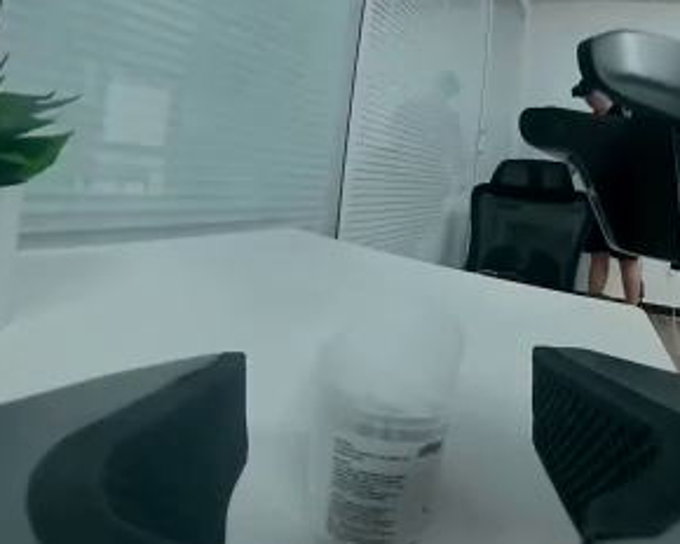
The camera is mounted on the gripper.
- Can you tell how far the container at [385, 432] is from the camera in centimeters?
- That's 10.1 centimetres.
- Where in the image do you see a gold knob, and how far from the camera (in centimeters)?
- I can't tell, because I don't see any gold knob.
